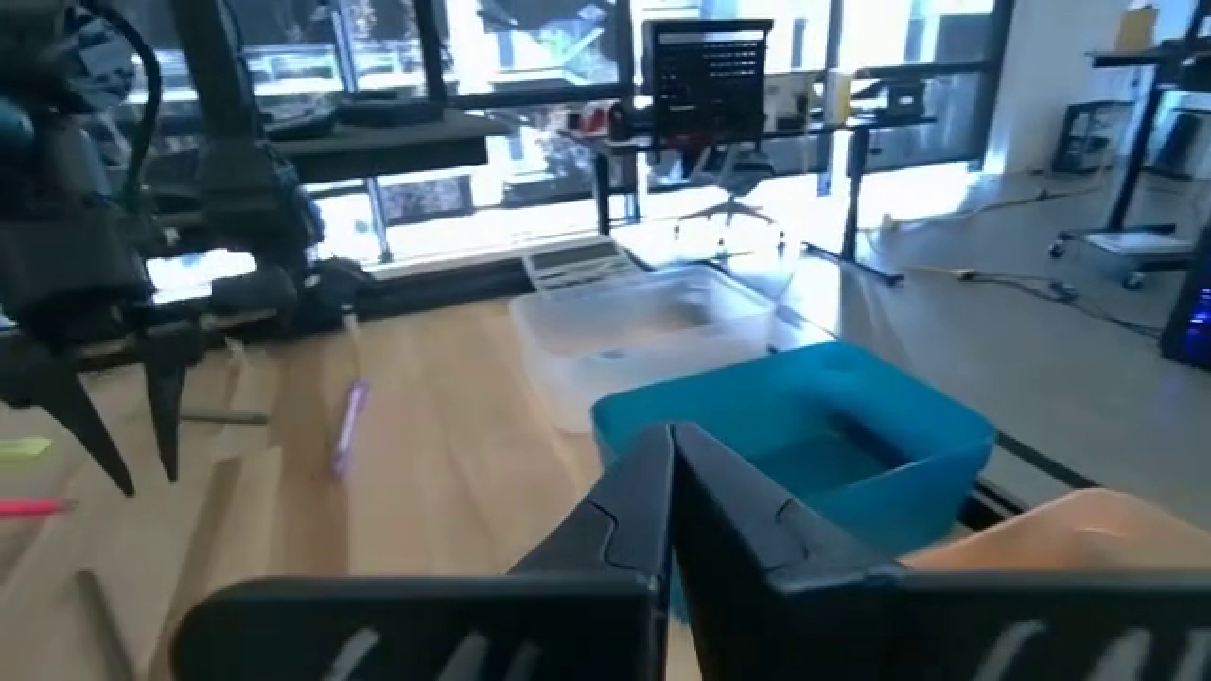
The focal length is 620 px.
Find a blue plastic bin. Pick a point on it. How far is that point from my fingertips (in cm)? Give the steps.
Where the fingertips would meet: pixel (676, 447), depth ≈ 10.9 cm
Blue plastic bin: pixel (831, 426), depth ≈ 41.1 cm
Forward = object depth - fingertip depth = 41.1 - 10.9 = 30.2 cm
Right of the fingertips ≈ 13.3 cm
Down from the fingertips ≈ 3.8 cm
Total distance = sqrt(forward^2 + right^2 + down^2) = sqrt(30.2^2 + 13.3^2 + 3.8^2) = 33.2 cm
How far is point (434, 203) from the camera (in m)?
3.654
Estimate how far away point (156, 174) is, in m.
0.930
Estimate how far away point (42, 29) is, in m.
0.295
